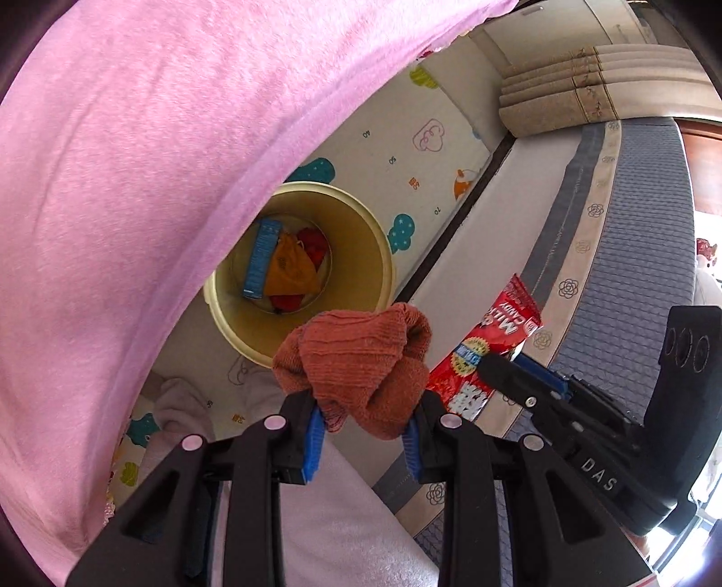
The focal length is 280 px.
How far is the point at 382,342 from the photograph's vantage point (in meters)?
0.088

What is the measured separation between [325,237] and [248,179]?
42.7 cm

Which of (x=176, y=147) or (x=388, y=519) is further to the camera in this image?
(x=388, y=519)

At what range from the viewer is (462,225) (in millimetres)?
749

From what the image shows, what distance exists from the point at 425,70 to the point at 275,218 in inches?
26.87

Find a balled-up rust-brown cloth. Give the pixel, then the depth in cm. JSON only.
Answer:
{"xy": [361, 357], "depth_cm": 8.8}

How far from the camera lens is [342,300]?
55.5 cm

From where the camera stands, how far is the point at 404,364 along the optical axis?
9.0 centimetres

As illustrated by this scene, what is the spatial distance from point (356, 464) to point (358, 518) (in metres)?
0.267

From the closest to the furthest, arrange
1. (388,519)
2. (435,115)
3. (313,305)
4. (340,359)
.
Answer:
(340,359)
(388,519)
(313,305)
(435,115)

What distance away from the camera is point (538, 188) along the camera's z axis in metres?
0.568

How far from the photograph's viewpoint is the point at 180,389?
51.7 cm

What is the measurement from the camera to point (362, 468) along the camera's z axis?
49.3cm

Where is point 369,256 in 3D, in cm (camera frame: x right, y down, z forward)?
(1.2, -7.7, 46.7)

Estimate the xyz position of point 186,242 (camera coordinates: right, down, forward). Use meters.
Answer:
(-0.107, -0.036, 0.141)

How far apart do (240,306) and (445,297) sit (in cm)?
45.1

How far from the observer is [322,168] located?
606 millimetres

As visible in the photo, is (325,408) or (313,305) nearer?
(325,408)
